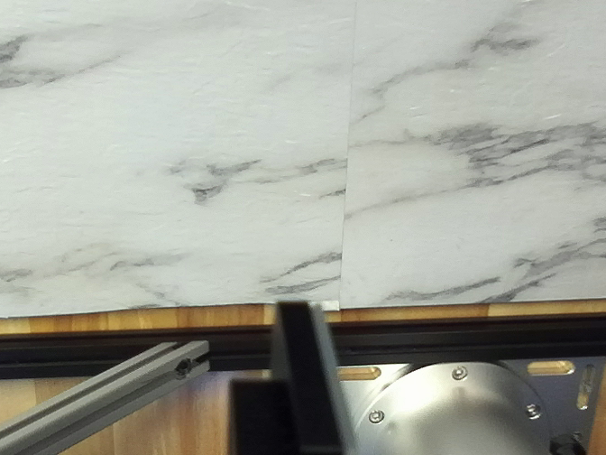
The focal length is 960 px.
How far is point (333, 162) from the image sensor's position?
523mm

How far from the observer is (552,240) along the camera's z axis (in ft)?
1.851

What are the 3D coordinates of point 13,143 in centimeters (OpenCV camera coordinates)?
(-15.1, -4.3, 48.8)

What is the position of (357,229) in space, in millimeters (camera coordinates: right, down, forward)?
(29, 2, 539)

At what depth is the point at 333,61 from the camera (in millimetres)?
506

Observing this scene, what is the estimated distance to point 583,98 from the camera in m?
0.539

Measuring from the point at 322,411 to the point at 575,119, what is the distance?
18.06 inches

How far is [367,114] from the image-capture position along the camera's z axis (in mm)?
518

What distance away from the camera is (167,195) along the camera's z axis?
1.681 ft

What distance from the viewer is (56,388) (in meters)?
0.539

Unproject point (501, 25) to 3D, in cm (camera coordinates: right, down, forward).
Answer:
(10.0, -10.2, 51.7)

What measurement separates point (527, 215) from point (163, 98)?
215mm

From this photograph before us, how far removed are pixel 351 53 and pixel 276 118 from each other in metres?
0.050

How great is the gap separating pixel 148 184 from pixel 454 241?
176 mm

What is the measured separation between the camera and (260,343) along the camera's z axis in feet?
1.786

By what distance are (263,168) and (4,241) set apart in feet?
0.479

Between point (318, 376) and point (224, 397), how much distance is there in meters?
0.453

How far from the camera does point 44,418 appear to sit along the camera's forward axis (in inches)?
17.42
